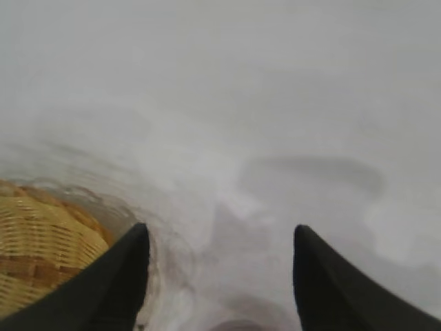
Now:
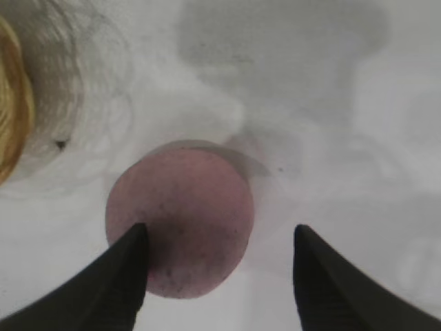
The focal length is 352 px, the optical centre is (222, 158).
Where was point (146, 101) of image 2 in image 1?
[205, 291]
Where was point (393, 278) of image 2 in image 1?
out of view
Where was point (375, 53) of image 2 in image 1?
[370, 251]
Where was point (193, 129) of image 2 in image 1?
[242, 313]
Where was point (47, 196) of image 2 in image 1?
out of view
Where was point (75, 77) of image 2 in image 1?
[155, 275]
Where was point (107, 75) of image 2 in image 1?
[177, 272]
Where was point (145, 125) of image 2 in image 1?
[204, 310]
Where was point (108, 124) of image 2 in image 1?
[176, 310]
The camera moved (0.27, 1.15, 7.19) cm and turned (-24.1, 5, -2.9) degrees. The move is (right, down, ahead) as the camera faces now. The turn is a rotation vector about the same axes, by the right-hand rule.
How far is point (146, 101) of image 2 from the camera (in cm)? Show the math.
In image 1: (205, 291)
Lens distortion: small
Without the rotation = (205, 291) rotated by (24.1, -5, 2.9) degrees = (173, 136)
Parallax in y = 136 - 101 = 35 px
Pixels from centre = 136 - 158 = -22 px
Depth = (focal length · move down - pixels from centre · move ahead) / parallax = (352 · 1.15 - (-22) · 7.19) / 35 = (404.8 - (-158.18)) / 35 = 562.98 / 35 = 16.1 cm
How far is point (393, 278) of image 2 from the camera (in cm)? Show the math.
In image 1: out of view, so can't triangulate
Depth by eye ≈ 17.7 cm
